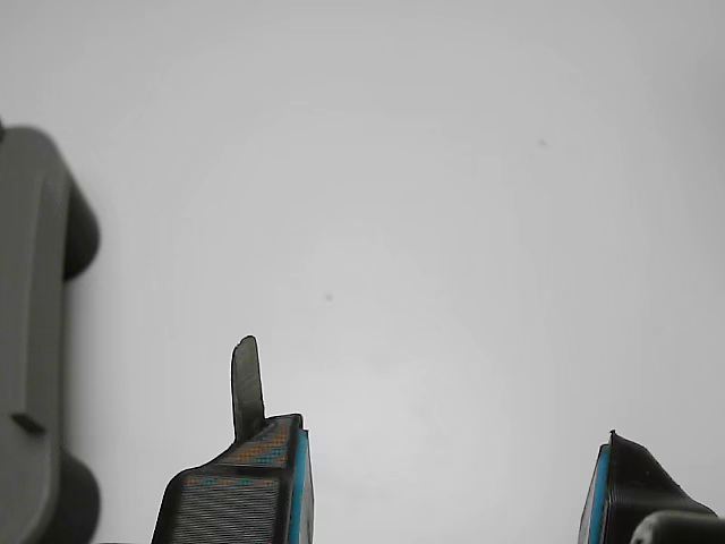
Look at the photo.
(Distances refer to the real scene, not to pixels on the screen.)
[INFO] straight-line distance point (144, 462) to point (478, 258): 6 inches.
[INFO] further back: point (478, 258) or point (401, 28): Point (401, 28).
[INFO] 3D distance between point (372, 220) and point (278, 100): 3 inches.
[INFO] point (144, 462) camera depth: 11 inches.
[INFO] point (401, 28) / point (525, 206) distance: 5 inches.
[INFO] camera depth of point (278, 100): 14 inches.
